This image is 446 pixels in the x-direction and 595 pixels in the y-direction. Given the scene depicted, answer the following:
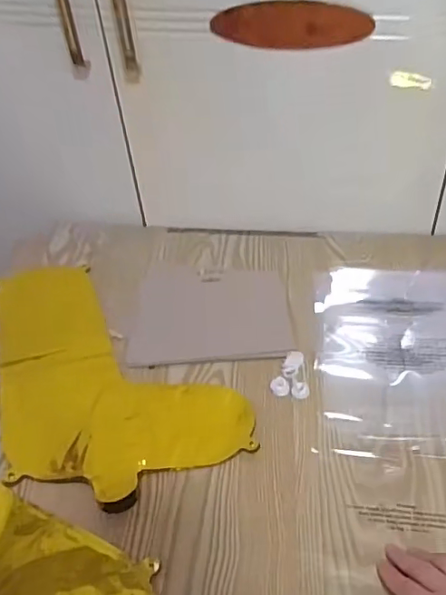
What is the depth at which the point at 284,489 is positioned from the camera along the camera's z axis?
47.6 cm

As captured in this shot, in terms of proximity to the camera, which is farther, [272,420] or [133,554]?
[272,420]

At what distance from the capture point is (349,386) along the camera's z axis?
57.1 centimetres

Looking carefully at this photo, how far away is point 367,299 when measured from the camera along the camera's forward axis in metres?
0.688

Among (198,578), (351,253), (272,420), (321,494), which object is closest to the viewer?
(198,578)

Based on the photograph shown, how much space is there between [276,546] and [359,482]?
105 mm

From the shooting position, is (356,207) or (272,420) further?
(356,207)

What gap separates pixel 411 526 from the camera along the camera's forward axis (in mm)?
428

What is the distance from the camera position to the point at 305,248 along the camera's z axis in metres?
0.806

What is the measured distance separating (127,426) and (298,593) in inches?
9.95

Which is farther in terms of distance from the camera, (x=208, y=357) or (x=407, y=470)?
(x=208, y=357)

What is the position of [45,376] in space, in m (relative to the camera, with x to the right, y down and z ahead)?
(-0.197, 0.100, 0.619)

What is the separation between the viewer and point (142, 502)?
1.582 ft

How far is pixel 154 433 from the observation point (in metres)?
0.546

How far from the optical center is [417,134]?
2.513 ft

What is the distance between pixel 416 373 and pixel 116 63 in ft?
1.819

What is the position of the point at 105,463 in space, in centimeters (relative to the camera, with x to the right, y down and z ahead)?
(-11.4, 17.0, 51.2)

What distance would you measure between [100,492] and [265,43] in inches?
22.34

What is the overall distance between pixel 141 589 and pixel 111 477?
116 mm

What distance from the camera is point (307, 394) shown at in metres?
0.566

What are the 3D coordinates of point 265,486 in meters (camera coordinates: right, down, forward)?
(0.042, 0.190, 0.481)

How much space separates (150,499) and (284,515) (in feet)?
0.428

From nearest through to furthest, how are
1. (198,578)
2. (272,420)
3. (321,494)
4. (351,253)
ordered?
1. (198,578)
2. (321,494)
3. (272,420)
4. (351,253)
